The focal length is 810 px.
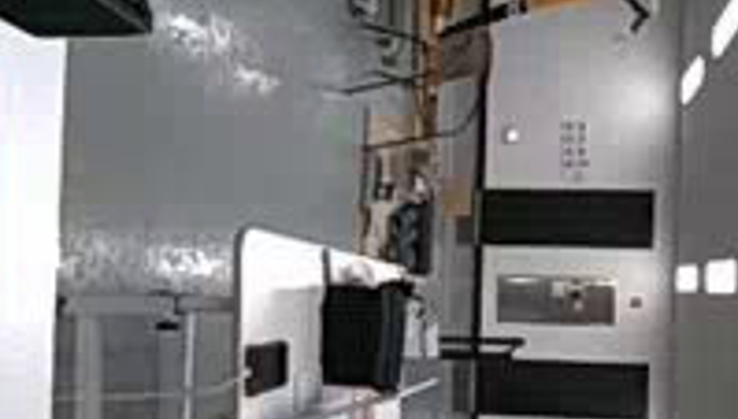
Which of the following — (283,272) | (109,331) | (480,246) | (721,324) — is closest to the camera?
(283,272)

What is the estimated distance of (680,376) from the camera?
857.2 centimetres

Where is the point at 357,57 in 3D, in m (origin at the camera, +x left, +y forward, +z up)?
(0.047, 4.850, 0.881)

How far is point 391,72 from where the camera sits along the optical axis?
18.140 feet

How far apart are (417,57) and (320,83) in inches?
66.36

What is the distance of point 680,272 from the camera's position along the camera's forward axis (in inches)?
347.23

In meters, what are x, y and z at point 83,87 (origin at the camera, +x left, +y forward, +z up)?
(0.751, 2.274, 0.319)

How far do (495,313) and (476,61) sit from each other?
492.6 centimetres

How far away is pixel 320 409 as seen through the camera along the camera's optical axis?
5.176ft

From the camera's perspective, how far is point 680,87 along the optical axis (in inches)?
367.07

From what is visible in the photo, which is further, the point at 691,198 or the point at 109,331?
the point at 691,198

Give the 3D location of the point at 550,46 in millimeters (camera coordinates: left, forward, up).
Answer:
(-2189, 9625, 1938)

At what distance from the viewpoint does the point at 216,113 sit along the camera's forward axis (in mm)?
3053

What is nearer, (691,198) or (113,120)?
(113,120)

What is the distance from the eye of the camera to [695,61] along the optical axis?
27.502 feet

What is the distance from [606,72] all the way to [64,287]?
840.8 cm

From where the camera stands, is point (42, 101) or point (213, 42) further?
point (213, 42)

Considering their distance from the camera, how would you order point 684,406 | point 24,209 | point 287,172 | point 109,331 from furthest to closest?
point 684,406 → point 287,172 → point 109,331 → point 24,209

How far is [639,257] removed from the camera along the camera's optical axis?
9.126 meters

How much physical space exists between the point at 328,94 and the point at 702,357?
16.757 ft

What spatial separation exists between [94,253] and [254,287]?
1.136 meters

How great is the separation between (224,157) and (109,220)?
0.807 m

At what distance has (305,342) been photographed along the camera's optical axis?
1.517 meters
